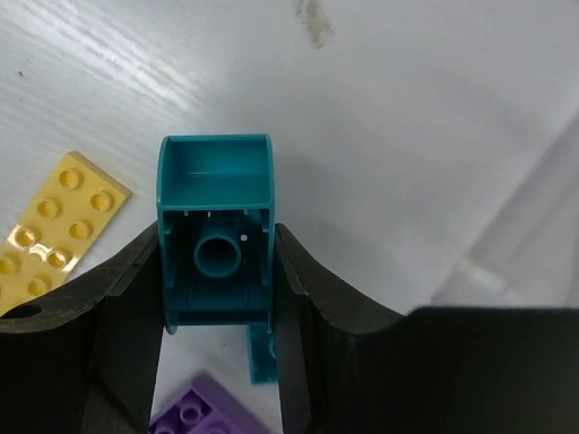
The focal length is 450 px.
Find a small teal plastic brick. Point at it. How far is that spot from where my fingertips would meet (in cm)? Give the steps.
Where the fingertips would meet: pixel (219, 232), depth: about 14.9 cm
Small teal plastic brick: pixel (216, 181), depth: about 13.4 cm
Forward = object depth - fingertip depth = 13.4 - 14.9 = -1.5 cm
Right of the fingertips: about 0.0 cm
Down from the fingertips: about -1.7 cm
Total distance = sqrt(forward^2 + right^2 + down^2) = sqrt((-1.5)^2 + 0.0^2 + (-1.7)^2) = 2.3 cm
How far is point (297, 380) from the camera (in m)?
0.073
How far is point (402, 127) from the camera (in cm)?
19.8
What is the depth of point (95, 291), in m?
0.087
